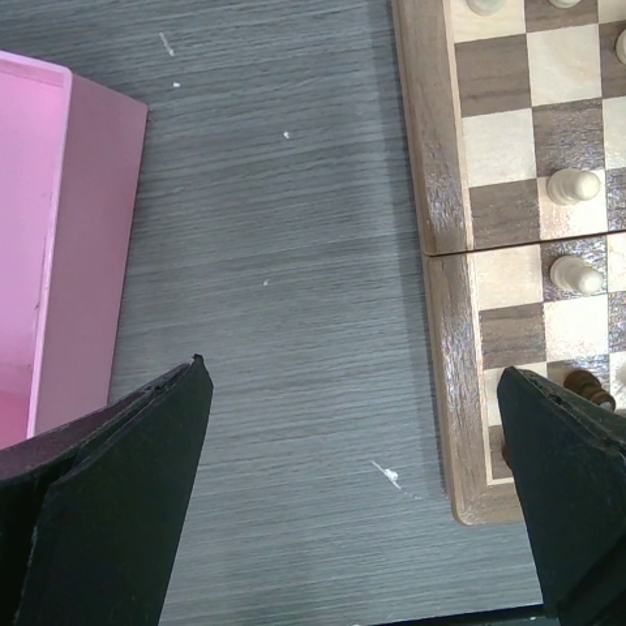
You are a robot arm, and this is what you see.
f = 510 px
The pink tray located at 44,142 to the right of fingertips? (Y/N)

N

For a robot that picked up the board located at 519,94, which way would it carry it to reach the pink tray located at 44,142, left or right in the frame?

left

